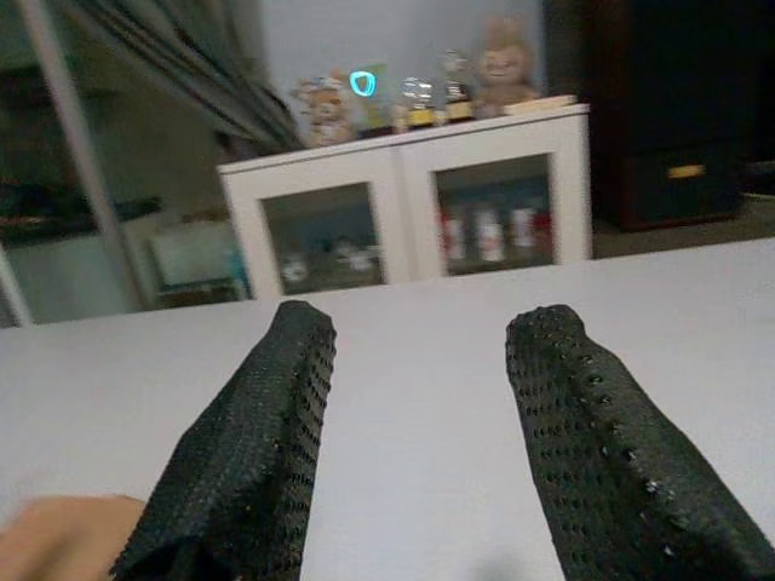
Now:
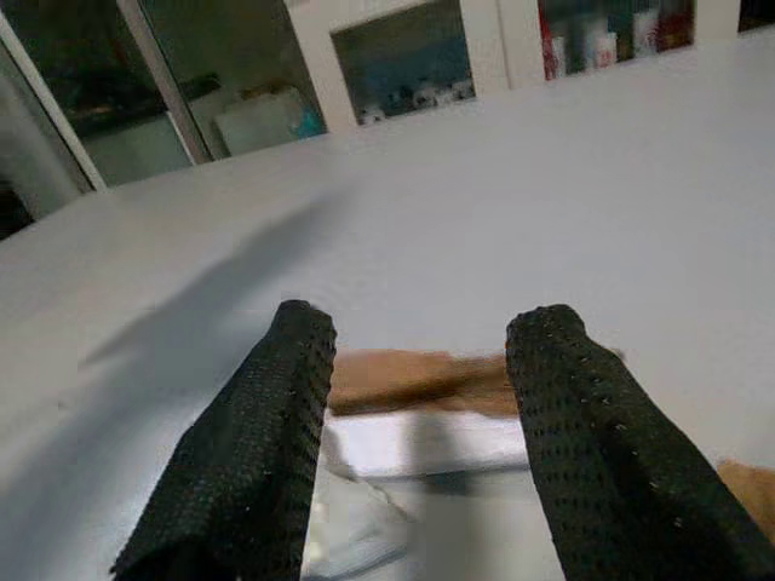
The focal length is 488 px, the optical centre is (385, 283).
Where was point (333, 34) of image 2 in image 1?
[262, 199]
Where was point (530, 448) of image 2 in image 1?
on the gripper
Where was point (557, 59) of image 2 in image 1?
[454, 239]
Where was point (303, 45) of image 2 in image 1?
[235, 204]
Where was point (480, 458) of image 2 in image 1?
out of view
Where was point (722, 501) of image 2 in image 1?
on the gripper
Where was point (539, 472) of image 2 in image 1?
on the gripper
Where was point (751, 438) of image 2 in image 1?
out of view
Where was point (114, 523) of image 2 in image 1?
out of view
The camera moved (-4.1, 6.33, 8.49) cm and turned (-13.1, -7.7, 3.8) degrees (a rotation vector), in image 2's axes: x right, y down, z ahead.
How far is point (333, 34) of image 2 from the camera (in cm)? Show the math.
Match in image 1: (262, 199)
Lens distortion: small
Corrected for the turn = (262, 199) rotated by (13.1, 7.7, -3.8) degrees = (315, 88)
Parallax in y = 88 - 34 = 54 px
Pixels from centre = 88 - 283 = -195 px
Depth = (focal length * move down - pixels from centre * move ahead) / parallax = (488 * 6.33 - (-195) * 8.49) / 54 = (3089.04 - (-1655.55)) / 54 = 4744.59 / 54 = 87.9 cm
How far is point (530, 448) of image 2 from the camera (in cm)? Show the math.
Match in image 1: it moves with the camera, so can't triangulate
Estimated depth ≈ 9.5 cm
